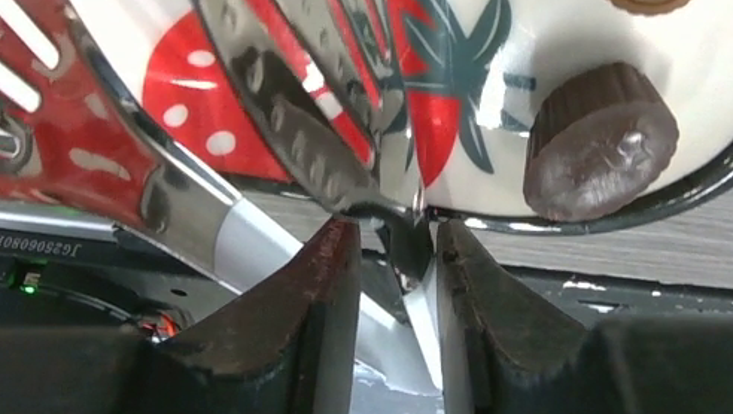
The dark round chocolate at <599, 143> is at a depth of 11.9 centimetres.
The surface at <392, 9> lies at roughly 11.8 centimetres from the camera.
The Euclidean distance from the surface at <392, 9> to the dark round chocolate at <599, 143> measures 4.7 centimetres.
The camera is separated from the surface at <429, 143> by 14.6 centimetres.
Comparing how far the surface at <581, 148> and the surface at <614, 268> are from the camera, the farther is the surface at <614, 268>.
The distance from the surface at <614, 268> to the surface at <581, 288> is 1.8 centimetres.
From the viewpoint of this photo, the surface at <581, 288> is 21.5 centimetres away.
